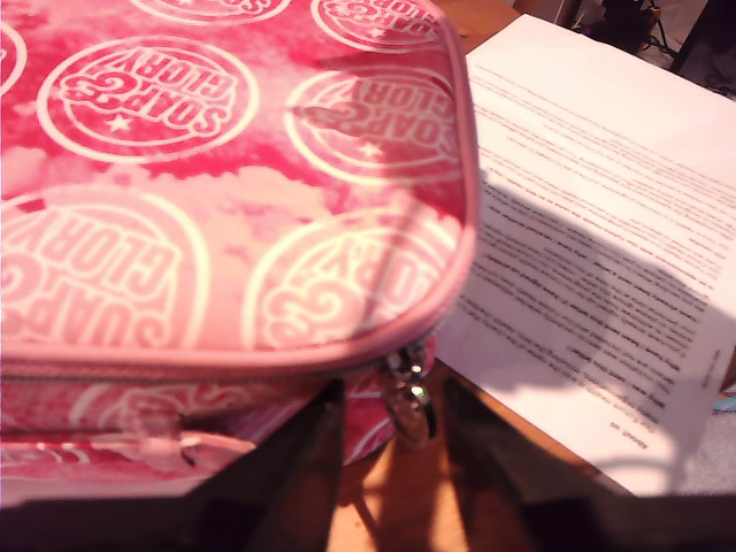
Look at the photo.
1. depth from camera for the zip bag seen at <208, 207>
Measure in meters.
0.114 meters.
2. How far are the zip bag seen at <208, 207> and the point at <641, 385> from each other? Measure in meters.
0.185 meters.
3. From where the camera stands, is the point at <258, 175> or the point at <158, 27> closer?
The point at <258, 175>.
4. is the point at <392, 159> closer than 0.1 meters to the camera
No.
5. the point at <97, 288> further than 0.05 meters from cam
Yes.
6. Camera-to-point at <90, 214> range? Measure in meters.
0.110 meters.
